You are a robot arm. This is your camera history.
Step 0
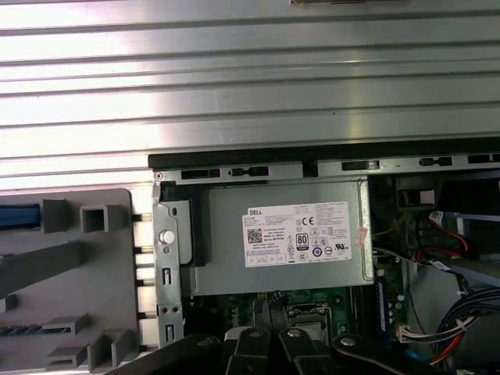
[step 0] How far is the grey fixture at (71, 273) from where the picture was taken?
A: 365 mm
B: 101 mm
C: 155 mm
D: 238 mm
A
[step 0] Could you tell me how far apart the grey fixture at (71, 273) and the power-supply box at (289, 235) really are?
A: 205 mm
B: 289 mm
B
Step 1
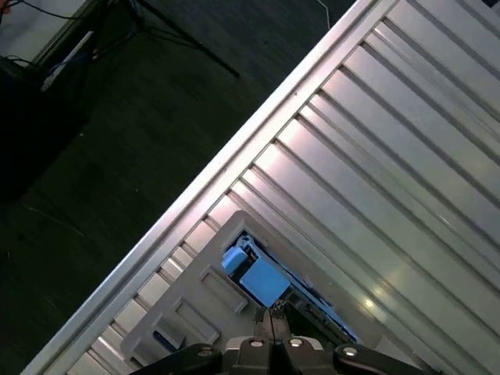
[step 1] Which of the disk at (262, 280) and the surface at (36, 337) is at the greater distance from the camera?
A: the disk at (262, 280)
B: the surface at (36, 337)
B
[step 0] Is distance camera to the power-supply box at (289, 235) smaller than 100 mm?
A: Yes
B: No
B
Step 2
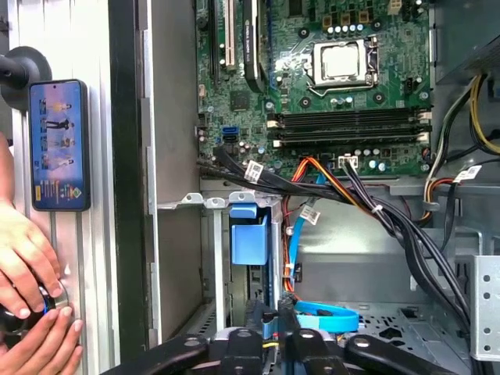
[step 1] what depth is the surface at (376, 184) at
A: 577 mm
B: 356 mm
B
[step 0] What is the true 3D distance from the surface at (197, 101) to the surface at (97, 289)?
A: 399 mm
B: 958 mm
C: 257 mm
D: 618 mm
C
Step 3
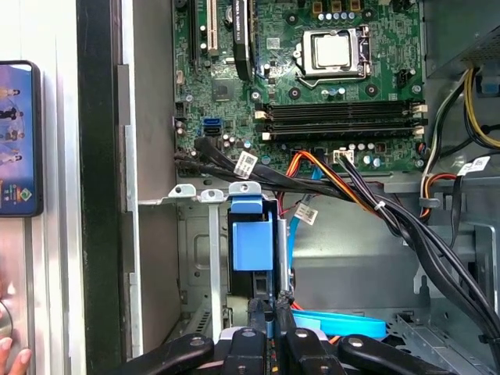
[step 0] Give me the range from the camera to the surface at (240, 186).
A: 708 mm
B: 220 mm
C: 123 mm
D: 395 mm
B
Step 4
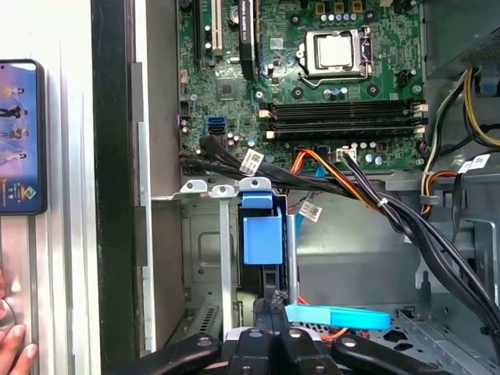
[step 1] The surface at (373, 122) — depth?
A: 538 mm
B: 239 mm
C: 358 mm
C
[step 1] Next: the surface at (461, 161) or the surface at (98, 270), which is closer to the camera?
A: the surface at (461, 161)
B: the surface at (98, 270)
A
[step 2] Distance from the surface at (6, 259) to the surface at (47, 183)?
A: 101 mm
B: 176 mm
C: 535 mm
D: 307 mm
A
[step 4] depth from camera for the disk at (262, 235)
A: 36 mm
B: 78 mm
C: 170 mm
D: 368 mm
C
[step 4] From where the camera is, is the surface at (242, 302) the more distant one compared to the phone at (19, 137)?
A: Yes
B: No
B
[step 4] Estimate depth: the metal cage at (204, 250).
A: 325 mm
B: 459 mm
A
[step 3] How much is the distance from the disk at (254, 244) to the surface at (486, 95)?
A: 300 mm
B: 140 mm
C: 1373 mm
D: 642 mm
A
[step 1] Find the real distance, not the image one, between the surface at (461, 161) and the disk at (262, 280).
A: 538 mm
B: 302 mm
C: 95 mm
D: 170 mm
B
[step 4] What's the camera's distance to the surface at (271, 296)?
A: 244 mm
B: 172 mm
B
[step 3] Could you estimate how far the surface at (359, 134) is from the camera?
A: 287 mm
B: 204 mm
A
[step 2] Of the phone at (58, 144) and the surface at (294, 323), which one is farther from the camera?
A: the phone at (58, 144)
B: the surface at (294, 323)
A
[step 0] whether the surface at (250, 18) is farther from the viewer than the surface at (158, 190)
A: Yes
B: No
A
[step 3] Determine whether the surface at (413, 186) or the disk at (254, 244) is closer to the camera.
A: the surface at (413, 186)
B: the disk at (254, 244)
B
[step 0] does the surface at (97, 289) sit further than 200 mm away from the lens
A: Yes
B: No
A
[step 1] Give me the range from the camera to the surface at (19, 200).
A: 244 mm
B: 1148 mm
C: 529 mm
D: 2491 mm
B
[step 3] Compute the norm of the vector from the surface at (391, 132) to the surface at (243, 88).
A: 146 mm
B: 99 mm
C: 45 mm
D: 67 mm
A
